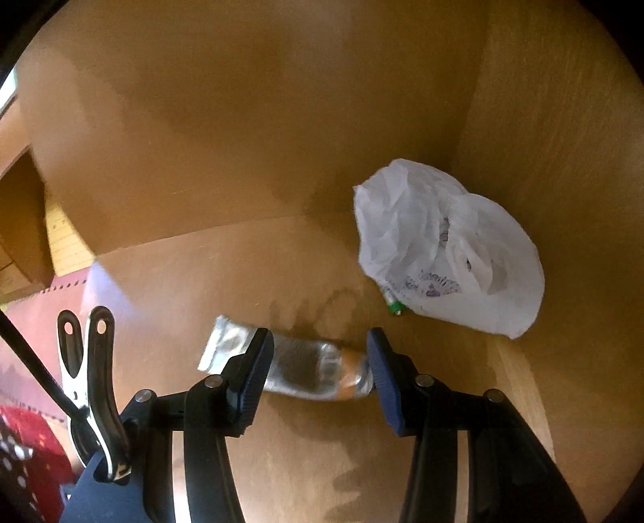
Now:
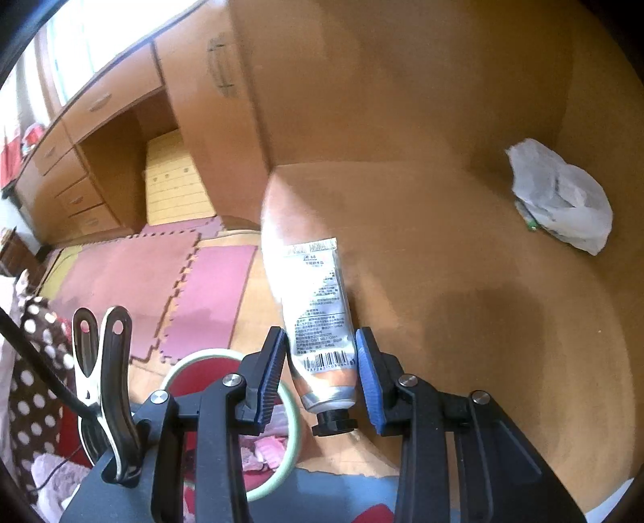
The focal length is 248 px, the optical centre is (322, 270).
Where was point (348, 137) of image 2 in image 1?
[138, 217]
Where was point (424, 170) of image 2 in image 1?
[237, 236]
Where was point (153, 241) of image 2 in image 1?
[62, 294]
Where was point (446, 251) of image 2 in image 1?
hidden
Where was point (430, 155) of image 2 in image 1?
[244, 211]
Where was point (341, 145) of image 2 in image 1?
[135, 227]
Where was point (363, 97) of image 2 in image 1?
[133, 165]
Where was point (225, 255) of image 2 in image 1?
hidden
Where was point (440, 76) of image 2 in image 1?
[228, 94]
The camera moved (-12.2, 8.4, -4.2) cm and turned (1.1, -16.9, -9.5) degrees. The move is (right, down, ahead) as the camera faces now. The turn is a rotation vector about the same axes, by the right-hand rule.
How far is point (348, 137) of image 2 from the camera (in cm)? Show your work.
Match in image 1: (138, 217)
Lens distortion: too large to triangulate
Depth by eye ≈ 24.5 cm
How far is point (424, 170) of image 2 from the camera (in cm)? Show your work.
Match in image 1: (237, 236)
Lens distortion: too large to triangulate
Depth by eye ≈ 24.9 cm
